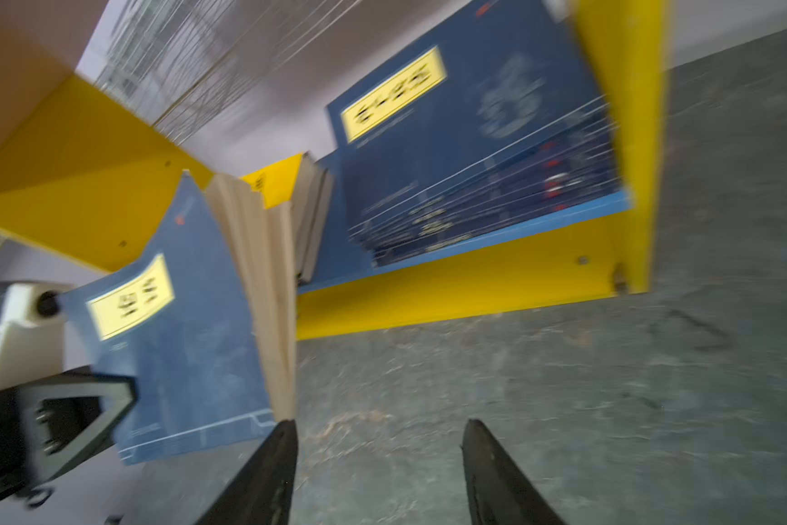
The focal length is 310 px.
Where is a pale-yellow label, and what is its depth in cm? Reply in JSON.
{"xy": [424, 72], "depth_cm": 23.4}
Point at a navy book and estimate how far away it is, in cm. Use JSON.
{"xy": [490, 86], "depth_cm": 20.6}
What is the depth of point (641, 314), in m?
0.274
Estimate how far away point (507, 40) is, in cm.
20.6
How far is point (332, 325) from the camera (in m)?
0.470
